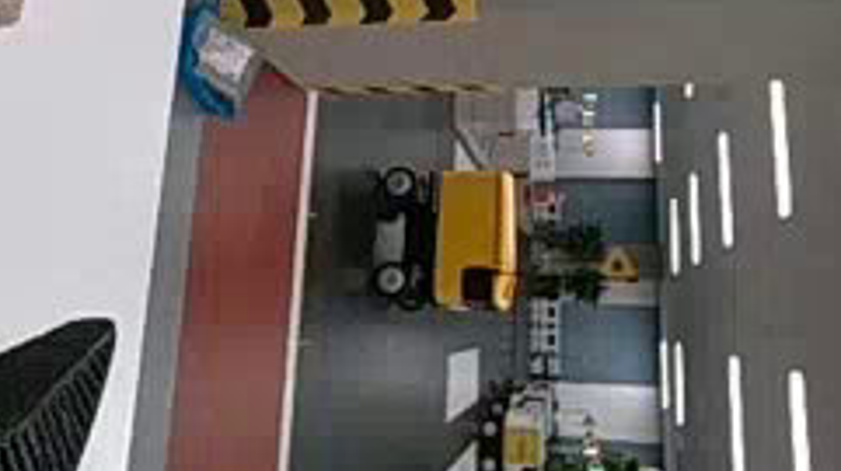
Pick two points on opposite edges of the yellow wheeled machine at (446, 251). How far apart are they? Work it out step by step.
Actual span ≈ 71.7 cm
Edge pixels: (446, 172), (446, 305)
Apparent span = 305 - 172 = 133 px
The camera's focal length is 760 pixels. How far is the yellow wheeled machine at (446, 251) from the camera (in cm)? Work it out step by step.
Distance from the camera = focal length · actual span / apparent span = 760 · 71.7 / 133 = 409.7 cm
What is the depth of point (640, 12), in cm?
217.3
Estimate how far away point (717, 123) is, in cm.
882.9
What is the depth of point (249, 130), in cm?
261.1
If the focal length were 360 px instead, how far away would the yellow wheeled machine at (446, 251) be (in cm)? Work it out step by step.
Distance from the camera = focal length · actual span / apparent span = 360 · 71.7 / 133 = 194.1 cm
